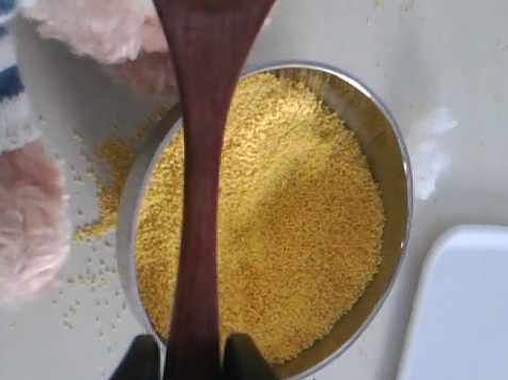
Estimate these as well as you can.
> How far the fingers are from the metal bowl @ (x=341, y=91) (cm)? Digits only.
15.3
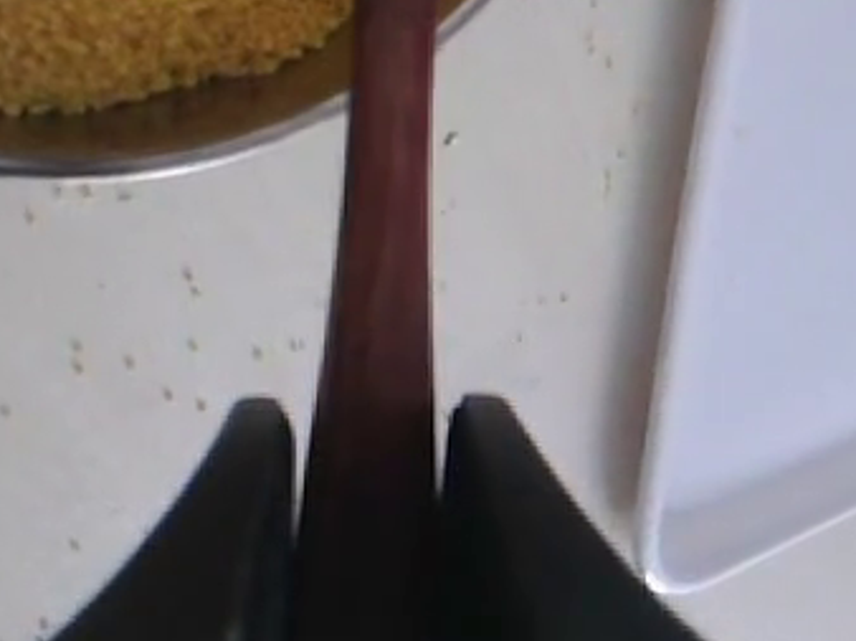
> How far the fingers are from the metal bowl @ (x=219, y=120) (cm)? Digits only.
5.3
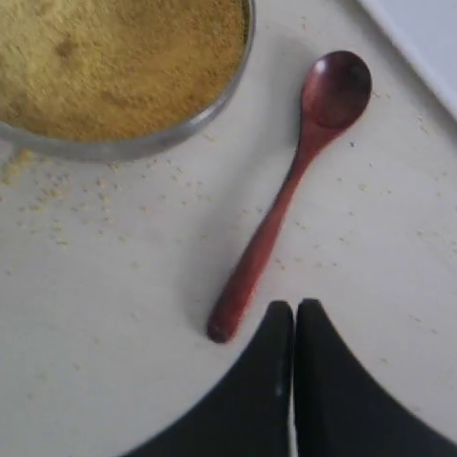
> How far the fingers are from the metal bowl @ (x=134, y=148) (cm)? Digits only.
11.4
